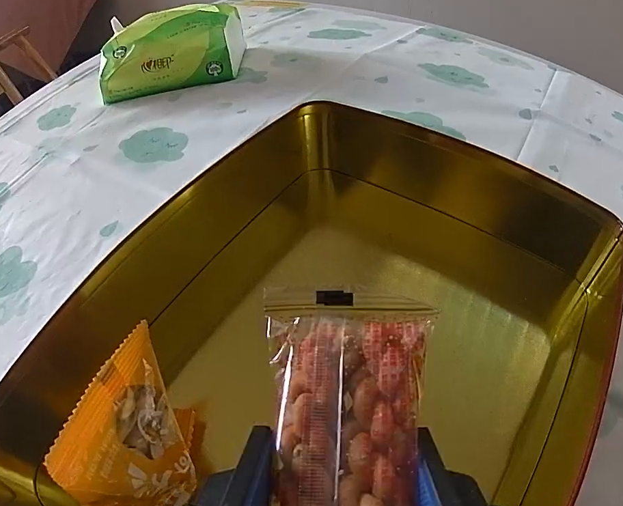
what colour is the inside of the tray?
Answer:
gold
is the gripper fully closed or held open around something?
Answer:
held open around a packet
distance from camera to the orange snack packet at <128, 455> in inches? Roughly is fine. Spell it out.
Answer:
Four inches.
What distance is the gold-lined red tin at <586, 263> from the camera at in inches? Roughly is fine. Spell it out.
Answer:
Seven inches.
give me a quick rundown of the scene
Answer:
A shiny metallic tray sits on a table with a white cloth printed with green clouds. The gripper has a clear packet of reddish nuts at the tray, and an orange snack packet lies to the left. A green tissue pack is on the table behind.
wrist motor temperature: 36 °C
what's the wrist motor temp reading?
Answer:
The wrist motor temperature is 36 °C.
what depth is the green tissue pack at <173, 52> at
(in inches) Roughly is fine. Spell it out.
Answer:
Thirteen inches.
